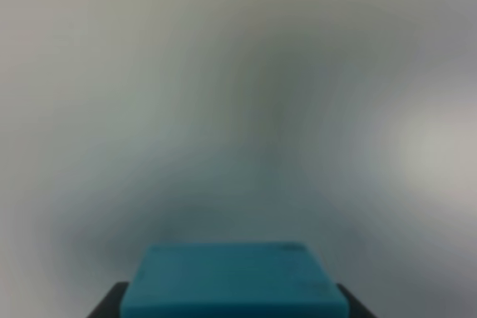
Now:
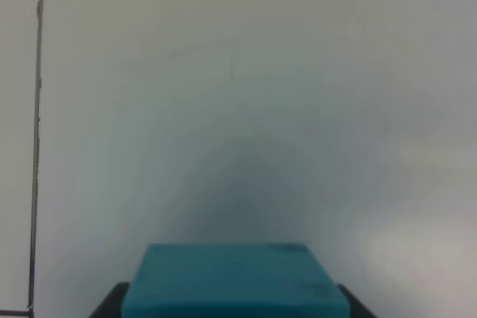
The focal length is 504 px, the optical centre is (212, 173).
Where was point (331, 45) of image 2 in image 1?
out of view
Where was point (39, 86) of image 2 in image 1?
out of view
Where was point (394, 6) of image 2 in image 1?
out of view
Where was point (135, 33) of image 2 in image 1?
out of view
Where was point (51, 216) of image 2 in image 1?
out of view
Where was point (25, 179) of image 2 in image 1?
out of view
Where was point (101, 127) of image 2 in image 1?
out of view
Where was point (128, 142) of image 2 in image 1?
out of view
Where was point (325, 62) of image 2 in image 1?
out of view
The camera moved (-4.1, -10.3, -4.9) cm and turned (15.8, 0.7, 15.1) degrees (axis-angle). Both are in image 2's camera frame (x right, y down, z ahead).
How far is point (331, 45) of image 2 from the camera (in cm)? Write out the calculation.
Same point in image 1: out of view, so can't triangulate
Depth by eye ≈ 23.4 cm
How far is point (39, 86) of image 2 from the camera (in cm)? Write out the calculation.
Same point in image 1: out of view, so can't triangulate
Depth by eye ≈ 27.1 cm
